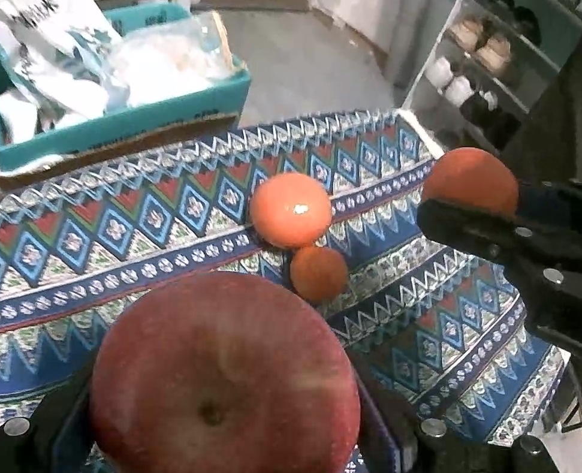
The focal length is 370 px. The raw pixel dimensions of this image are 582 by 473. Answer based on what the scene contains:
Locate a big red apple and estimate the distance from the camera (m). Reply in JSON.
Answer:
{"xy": [226, 400], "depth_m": 0.071}

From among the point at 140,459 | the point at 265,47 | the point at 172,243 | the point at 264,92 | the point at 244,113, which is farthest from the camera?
the point at 265,47

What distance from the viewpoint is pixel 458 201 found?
0.461 ft

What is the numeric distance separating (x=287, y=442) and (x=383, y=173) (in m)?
0.38

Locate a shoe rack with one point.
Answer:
[519,32]

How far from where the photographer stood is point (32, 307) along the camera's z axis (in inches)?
8.45

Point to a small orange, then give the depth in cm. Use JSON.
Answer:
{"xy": [319, 273], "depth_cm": 28.0}

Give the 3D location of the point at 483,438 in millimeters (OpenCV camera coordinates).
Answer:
(183, 174, 263)

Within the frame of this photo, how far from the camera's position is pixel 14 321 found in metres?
0.20

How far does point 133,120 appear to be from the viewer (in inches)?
15.41

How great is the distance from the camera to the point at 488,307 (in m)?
0.35

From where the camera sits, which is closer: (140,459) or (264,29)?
(140,459)

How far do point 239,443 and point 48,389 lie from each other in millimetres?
203

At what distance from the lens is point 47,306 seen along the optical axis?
0.22m

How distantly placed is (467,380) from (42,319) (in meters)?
0.37

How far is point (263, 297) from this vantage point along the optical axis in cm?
8.8

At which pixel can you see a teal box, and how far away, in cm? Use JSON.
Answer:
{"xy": [118, 127], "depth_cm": 38.4}

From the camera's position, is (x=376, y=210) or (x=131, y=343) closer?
(x=131, y=343)

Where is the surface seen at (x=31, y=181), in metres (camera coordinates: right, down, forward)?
(-0.296, -0.069, 0.345)

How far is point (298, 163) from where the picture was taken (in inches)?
14.76

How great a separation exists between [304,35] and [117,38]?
1187 millimetres

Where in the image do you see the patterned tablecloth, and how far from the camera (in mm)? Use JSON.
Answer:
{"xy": [16, 295], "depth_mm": 212}
